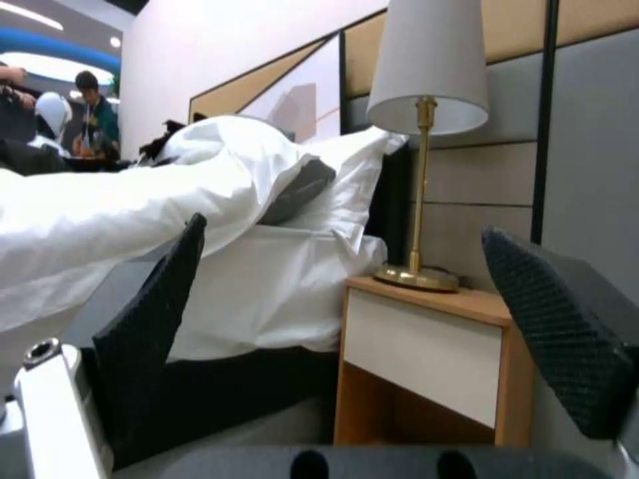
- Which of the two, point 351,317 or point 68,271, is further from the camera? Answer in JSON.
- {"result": "point 351,317"}
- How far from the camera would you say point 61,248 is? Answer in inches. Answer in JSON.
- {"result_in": 16.3}
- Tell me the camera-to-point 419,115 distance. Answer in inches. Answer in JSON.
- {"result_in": 31.8}
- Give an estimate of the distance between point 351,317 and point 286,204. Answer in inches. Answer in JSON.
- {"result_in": 10.8}
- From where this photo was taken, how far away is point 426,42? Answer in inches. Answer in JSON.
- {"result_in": 27.2}
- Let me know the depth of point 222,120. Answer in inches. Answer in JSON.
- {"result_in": 29.7}
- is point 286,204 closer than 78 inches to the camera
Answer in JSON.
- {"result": true}
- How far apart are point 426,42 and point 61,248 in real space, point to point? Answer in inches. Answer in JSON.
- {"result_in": 27.9}
